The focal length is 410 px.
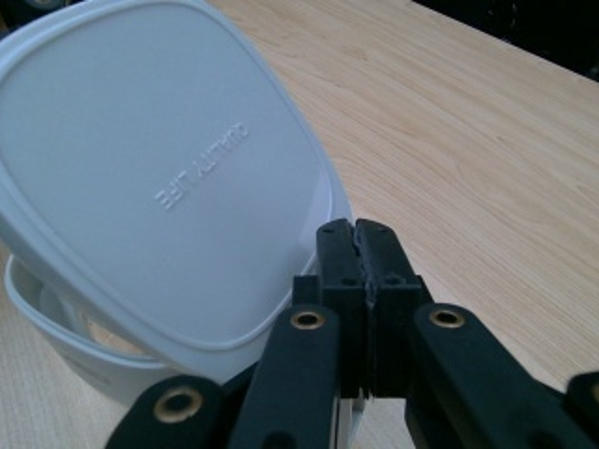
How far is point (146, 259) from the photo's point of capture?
0.295 feet

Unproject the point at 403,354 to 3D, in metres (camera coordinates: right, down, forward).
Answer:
(0.020, 0.025, 0.076)

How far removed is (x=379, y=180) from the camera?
307 mm

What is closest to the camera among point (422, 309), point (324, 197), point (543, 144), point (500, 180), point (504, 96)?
point (422, 309)

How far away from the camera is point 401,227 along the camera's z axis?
0.27 metres

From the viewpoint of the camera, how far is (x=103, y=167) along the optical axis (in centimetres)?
8.7

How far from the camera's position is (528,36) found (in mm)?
1556

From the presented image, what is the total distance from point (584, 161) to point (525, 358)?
208mm

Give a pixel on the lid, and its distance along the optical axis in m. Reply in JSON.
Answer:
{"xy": [154, 169], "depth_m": 0.094}

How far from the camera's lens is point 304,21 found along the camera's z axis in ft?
1.67

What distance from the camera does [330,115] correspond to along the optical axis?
1.202 feet

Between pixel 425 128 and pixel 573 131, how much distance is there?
138 mm

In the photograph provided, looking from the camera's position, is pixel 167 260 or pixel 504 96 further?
pixel 504 96

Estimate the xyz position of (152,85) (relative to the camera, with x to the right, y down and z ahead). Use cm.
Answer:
(-3.5, -3.3, 9.7)

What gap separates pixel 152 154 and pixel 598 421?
3.69 inches

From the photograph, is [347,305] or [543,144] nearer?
[347,305]

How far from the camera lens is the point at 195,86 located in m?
0.11

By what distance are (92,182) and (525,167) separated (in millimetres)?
328
